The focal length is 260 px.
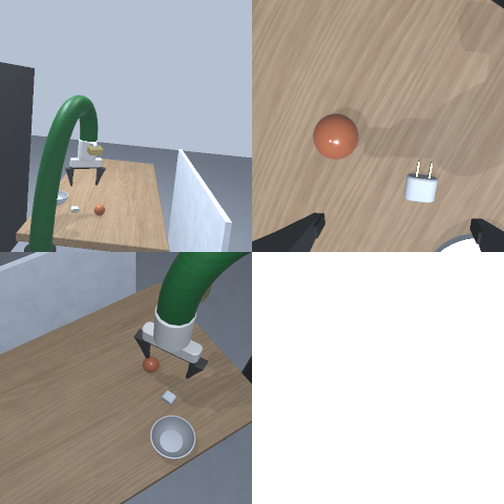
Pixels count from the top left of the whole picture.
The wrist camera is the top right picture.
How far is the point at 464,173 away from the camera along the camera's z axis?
0.857 ft

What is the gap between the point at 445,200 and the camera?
0.27 m

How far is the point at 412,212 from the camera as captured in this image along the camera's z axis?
0.891 feet

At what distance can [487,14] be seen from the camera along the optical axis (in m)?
0.24

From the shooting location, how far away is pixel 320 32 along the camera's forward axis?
0.25 meters

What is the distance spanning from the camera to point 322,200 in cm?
27.7

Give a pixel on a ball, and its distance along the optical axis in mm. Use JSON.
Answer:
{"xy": [335, 136], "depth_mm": 223}

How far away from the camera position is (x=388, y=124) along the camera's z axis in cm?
26.0

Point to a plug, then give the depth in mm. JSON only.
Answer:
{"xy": [421, 186], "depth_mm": 249}

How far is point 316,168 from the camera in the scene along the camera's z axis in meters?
0.27
